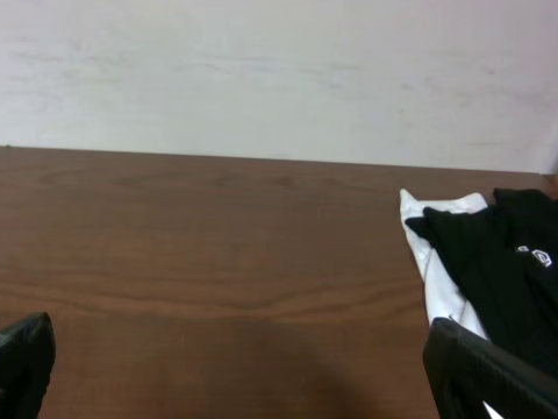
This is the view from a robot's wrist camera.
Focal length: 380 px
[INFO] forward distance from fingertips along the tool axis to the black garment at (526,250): 9.7 inches
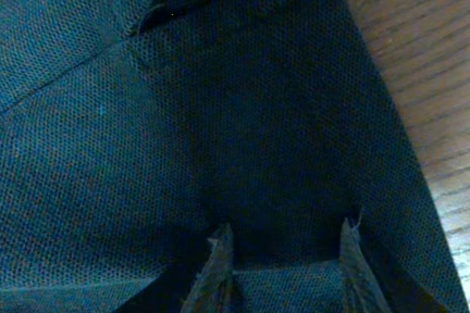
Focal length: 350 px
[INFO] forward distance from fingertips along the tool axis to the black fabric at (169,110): 0.4 inches
